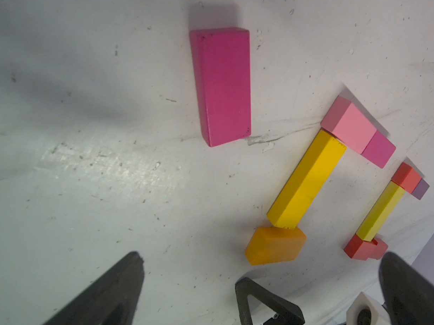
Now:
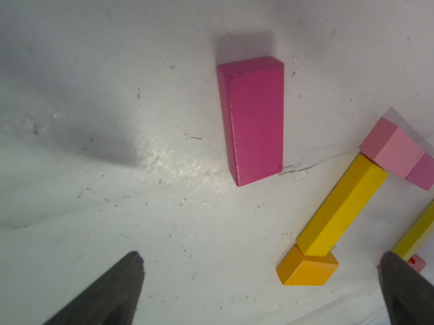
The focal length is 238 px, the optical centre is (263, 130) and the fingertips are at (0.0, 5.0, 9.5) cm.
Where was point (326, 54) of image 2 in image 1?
[286, 31]
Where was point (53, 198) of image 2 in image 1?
[26, 151]
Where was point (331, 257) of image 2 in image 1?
[299, 231]
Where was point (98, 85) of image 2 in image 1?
[78, 40]
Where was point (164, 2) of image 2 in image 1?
out of view
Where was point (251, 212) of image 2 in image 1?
[223, 181]
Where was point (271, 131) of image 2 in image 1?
[239, 94]
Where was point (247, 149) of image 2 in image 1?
[218, 111]
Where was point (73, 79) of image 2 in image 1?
[54, 32]
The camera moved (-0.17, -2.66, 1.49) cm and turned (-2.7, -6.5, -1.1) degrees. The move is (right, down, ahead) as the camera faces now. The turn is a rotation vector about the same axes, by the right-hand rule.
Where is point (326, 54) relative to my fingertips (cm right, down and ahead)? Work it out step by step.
In image 1: (286, 31)
Lens distortion: small, but non-square pixels can throw off triangulation
Depth ≈ 13.3 cm
Right of the camera ≈ 3.5 cm
Down from the camera ≈ -4.0 cm
Offset = (right, down, depth) - fingertips = (3.5, -4.0, 13.3) - (0.0, 5.0, 9.5) = (3.5, -9.0, 3.8) cm
Between the fingers? no
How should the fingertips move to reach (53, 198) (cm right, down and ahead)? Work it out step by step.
In image 1: (26, 151)
Lens distortion: small
With the camera's turn undone = (26, 151) rotated by (2.7, 6.5, 1.1) degrees = (75, 134)
Shift in y = 134 - 198 = -64 px
Pixels from centre = 134 - 130 = 4 px
Depth = (focal length · move down - pixels from centre · move ahead) / shift = (238 · (-2.66) - 4 · 1.49) / (-64) = (-633.08 - 5.96) / (-64) = -639.04 / (-64) = 10.0 cm
Right of the camera ≈ -8.8 cm
Down from the camera ≈ 2.7 cm
Offset = (right, down, depth) - fingertips = (-8.8, 2.7, 10.0) - (0.0, 5.0, 9.5) = (-8.8, -2.3, 0.5) cm
Between the fingers? no
